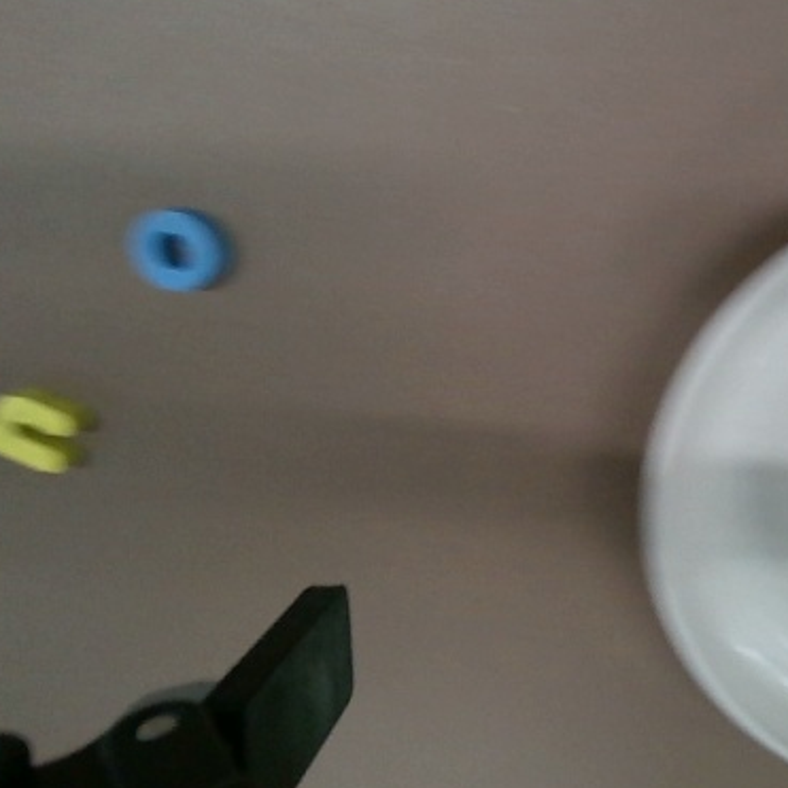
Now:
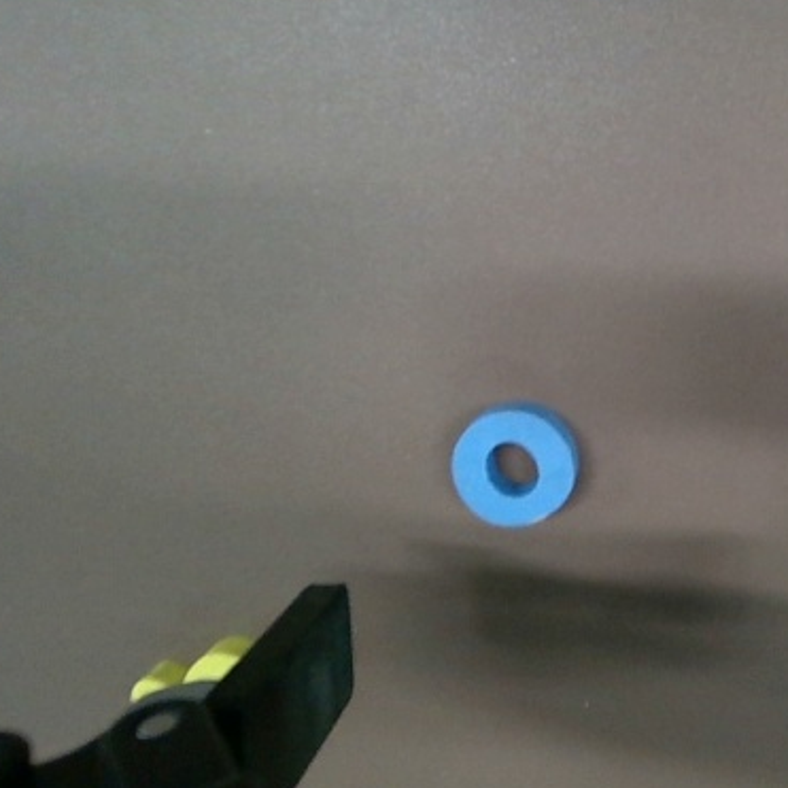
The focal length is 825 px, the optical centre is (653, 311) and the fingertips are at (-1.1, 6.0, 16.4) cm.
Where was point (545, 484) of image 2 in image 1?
[201, 263]
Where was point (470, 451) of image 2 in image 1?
[137, 237]
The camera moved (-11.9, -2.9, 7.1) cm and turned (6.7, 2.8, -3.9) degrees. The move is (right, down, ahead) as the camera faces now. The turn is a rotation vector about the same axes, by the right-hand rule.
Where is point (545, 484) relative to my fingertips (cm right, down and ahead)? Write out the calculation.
Same point in image 1: (201, 263)
Lens distortion: small
Without the rotation = (201, 263) rotated by (-6.7, -2.8, 3.9) degrees = (149, 327)
Disparity in x = 149 - 545 = -396 px
Pixels from centre = 149 - 653 = -504 px
Depth = (focal length * move right - pixels from centre * move ahead) / disparity = (825 * (-11.9) - (-504) * 7.1) / (-396) = (-9817.5 - (-3578.4)) / (-396) = -6239.1 / (-396) = 15.8 cm
Right of the camera = (x - centre x) * depth / focal length = (545 - 653) * 15.8 / 825 = -2.1 cm
Down from the camera = (y - centre y) * depth / focal length = (484 - 311) * 15.8 / 825 = 3.3 cm
From the fingertips = (right, down, depth) - fingertips = (-2.1, 3.3, 15.8) - (-1.1, 6.0, 16.4) = (-1.0, -2.7, -0.6) cm
Between the fingers? no
